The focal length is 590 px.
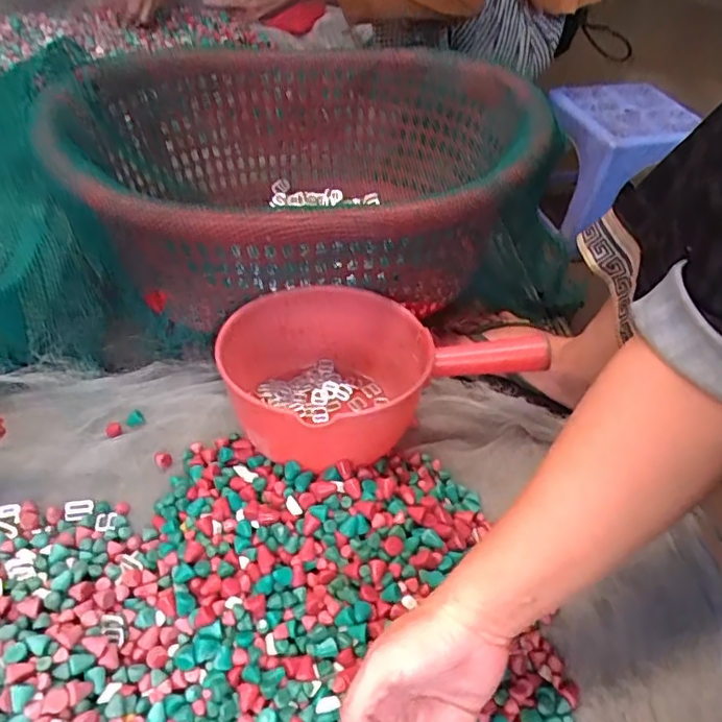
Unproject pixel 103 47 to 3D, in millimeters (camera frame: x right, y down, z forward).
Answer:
(-447, -546, 1031)

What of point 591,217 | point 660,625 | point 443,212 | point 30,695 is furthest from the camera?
point 591,217

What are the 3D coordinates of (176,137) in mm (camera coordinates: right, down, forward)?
(-238, -290, 767)

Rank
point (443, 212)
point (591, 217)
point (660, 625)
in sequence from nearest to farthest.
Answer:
point (660, 625), point (443, 212), point (591, 217)

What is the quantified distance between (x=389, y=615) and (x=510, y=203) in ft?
1.268

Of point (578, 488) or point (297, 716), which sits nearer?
point (578, 488)

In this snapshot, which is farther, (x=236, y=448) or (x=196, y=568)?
(x=236, y=448)

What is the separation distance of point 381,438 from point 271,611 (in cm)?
16.5

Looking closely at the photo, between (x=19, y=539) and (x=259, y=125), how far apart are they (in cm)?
60.5

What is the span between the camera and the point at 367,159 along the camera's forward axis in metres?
0.834

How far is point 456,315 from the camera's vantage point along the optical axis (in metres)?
0.702

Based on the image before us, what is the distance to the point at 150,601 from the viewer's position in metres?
0.453

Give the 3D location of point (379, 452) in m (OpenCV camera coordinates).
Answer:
(0.016, 0.082, 0.533)

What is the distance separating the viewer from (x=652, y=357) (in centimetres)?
32.1

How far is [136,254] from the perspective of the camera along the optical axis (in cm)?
57.2

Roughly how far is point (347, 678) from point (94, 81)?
62.5cm

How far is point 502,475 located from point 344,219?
0.269 meters

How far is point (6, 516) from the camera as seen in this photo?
0.501 m

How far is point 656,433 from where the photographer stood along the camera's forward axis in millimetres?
318

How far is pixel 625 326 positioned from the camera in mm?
474

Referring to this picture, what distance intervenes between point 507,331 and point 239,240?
0.293 meters

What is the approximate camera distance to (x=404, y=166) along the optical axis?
2.749ft

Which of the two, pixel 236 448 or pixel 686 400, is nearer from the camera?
pixel 686 400
